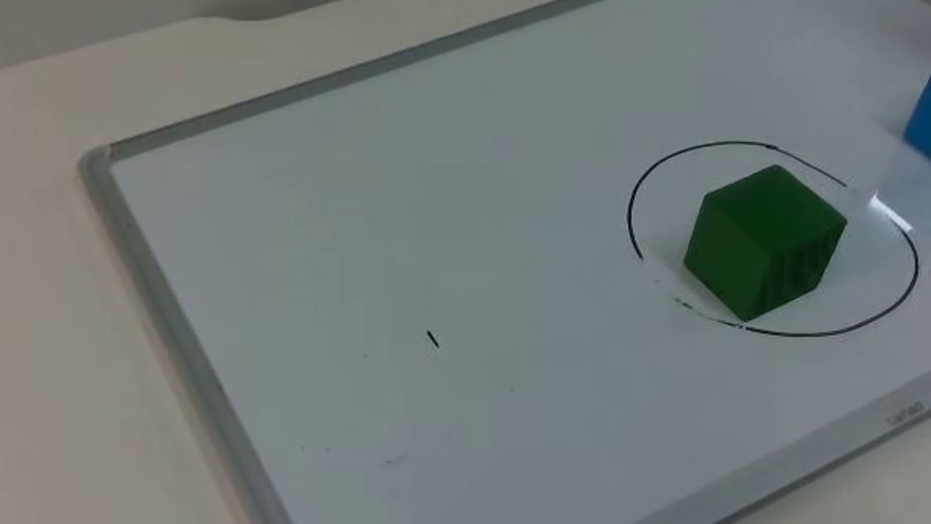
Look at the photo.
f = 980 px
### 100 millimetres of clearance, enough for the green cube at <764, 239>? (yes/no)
Yes

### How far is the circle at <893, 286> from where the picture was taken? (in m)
About 0.522 metres

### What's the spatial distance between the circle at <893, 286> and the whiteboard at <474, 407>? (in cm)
About 23.4 centimetres

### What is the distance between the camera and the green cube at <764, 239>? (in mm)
About 476 millimetres

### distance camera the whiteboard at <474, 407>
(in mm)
About 479 millimetres

